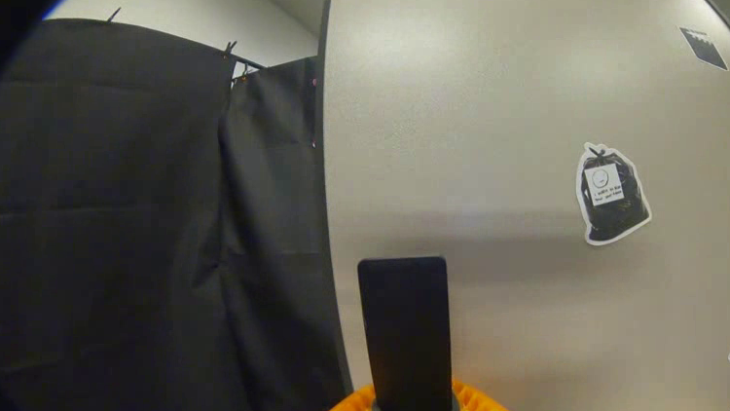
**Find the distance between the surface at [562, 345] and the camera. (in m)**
0.110 metres

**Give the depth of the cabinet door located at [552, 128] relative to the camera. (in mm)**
119 millimetres

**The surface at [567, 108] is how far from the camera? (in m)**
0.117 metres

